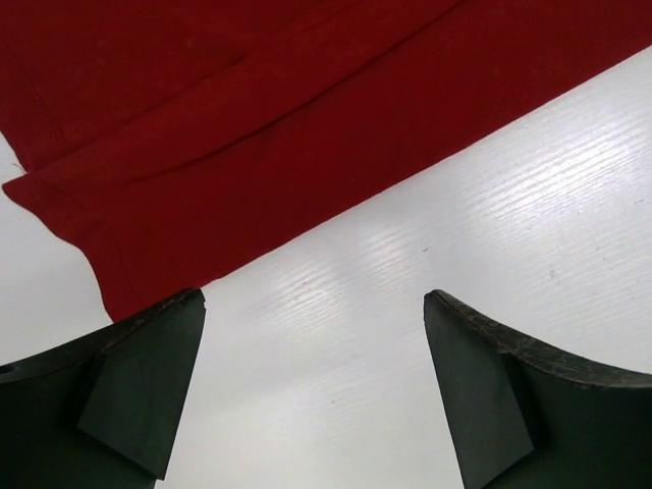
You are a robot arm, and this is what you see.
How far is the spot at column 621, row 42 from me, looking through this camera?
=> roughly 20.6 cm
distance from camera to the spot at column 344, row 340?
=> roughly 26.7 cm
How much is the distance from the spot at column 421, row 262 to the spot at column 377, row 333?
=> roughly 5.6 cm
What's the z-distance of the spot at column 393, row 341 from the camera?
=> roughly 26.6 cm
